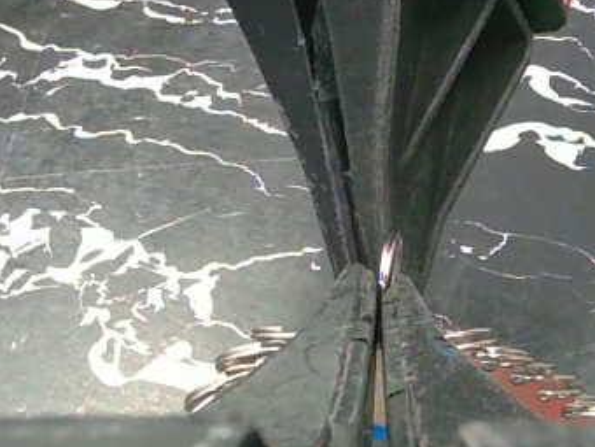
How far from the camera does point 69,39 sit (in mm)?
401

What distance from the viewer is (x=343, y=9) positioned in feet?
0.452

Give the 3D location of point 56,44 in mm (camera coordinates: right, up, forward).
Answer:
(-121, 91, 399)

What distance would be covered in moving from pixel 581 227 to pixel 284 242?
0.117m

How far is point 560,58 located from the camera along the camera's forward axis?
0.353 metres

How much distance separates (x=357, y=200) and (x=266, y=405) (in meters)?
0.081

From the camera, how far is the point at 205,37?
0.390m

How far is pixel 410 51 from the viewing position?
15.7 centimetres

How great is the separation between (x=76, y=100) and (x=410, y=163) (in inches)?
9.67

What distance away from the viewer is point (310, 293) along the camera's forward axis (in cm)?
28.2

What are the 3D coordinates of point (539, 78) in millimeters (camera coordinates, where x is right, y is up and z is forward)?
(115, 69, 345)

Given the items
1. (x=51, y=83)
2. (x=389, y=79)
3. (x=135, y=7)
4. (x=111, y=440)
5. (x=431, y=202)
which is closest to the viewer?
(x=111, y=440)

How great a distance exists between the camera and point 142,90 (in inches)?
14.49

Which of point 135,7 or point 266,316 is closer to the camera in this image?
point 266,316

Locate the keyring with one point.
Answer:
[387,265]

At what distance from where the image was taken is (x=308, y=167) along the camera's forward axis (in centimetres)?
16.4

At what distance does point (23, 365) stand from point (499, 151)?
202 millimetres

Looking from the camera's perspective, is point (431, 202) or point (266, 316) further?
point (266, 316)
